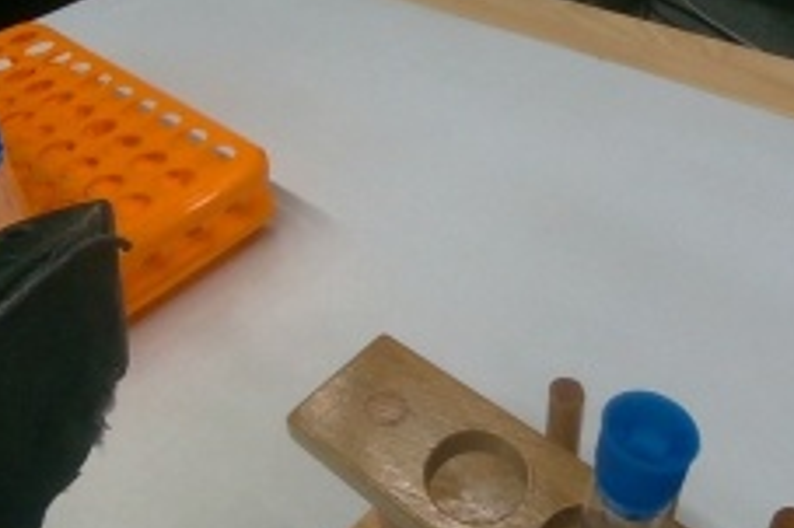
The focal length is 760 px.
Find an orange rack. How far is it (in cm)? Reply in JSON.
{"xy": [110, 141], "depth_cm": 35.9}
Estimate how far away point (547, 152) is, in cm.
40.2
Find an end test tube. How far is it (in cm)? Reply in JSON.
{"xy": [648, 435], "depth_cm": 13.1}
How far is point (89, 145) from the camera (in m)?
0.359
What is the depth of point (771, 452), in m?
0.257
